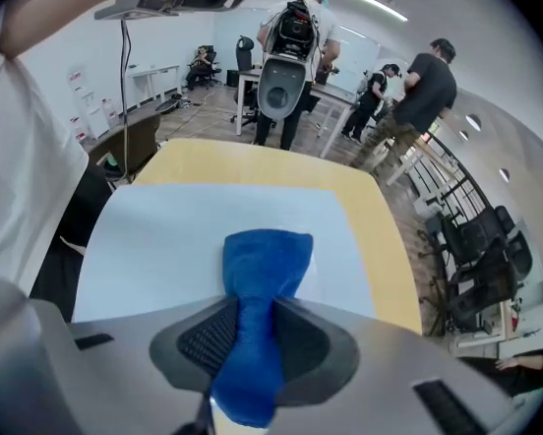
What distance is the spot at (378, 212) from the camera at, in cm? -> 34.3 cm
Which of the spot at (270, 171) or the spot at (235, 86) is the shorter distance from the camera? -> the spot at (270, 171)
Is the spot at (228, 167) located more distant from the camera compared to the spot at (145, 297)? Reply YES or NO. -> YES
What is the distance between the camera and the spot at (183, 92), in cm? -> 264.3 cm
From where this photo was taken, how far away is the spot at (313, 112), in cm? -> 319.0 cm
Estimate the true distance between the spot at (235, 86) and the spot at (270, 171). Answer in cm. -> 476.3 cm
